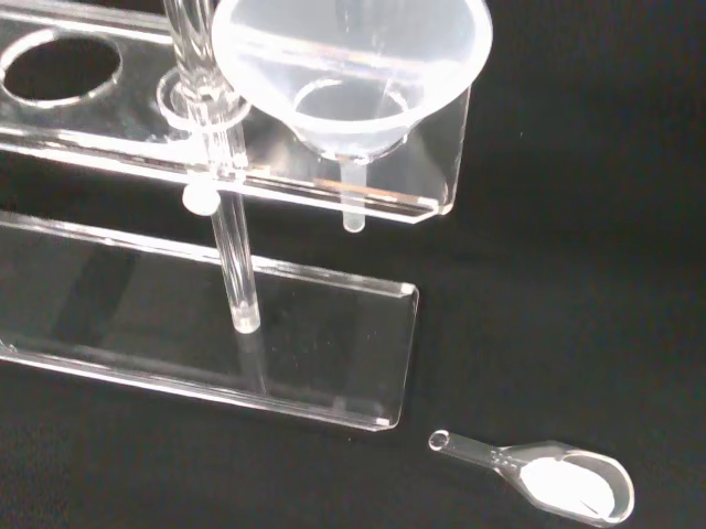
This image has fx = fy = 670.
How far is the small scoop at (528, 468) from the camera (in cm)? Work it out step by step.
Real size ≈ 10.9 cm
Opposite edges: (429, 438), (633, 501)
Size in pixels = √((633 - 429)² + (501 - 438)²) = 214 px
Depth = focal length × real size / size in pixels = 670 × 10.9 / 214 = 34.1 cm
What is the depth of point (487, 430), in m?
0.379
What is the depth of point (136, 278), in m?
0.424
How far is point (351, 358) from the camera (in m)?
0.399
